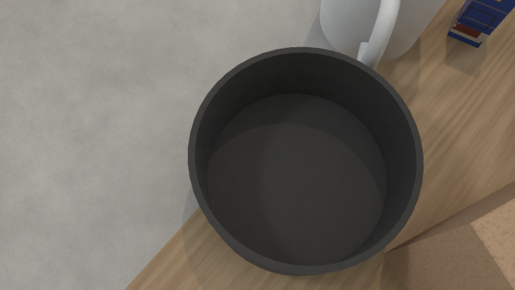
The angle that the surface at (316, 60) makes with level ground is 89 deg.
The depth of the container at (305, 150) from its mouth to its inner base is 5 centimeters.
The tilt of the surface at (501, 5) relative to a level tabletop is 90 deg.
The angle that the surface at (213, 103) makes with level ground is 88 deg.
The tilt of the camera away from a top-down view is 18 deg.
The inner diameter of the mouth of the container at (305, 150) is 12 centimeters.
